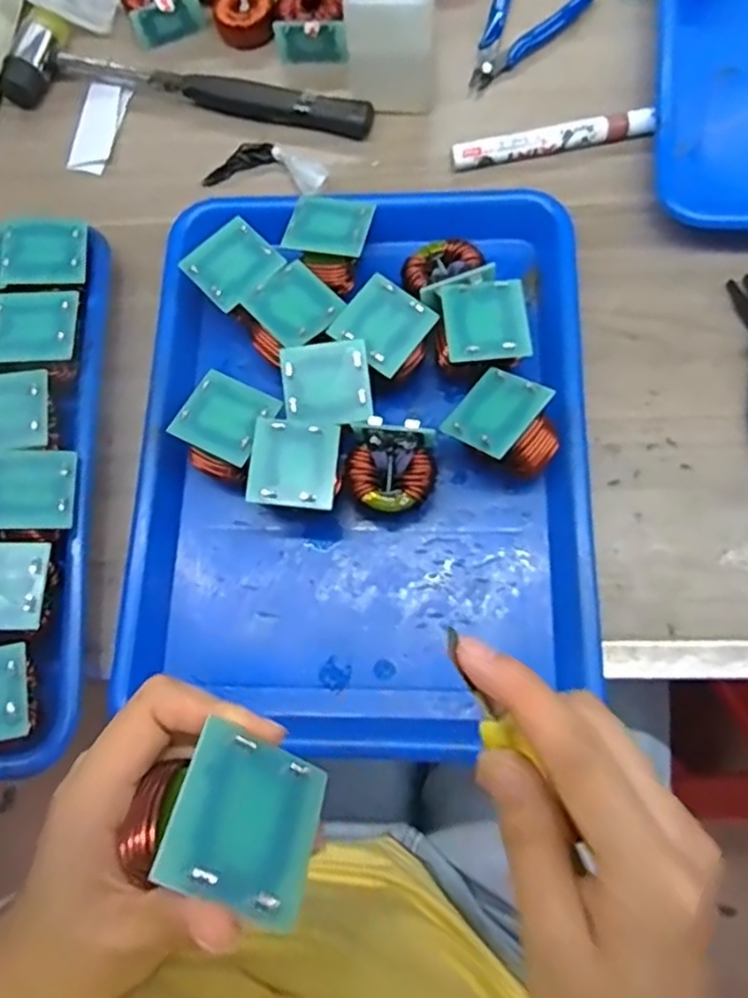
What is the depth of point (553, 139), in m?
0.449
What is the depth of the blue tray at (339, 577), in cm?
38.6
